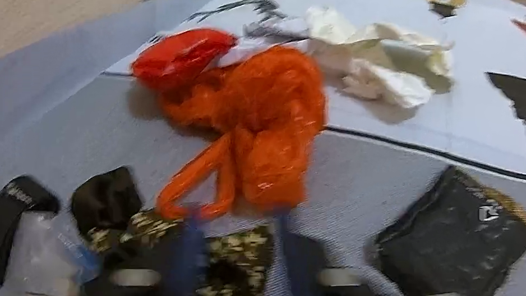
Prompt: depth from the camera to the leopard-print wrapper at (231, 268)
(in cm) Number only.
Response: 10.6

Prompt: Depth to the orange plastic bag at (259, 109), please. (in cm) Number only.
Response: 17.9

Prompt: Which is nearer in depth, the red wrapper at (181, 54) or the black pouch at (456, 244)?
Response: black pouch

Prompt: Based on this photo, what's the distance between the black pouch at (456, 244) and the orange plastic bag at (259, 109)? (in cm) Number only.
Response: 12.3

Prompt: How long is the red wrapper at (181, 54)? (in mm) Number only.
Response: 65

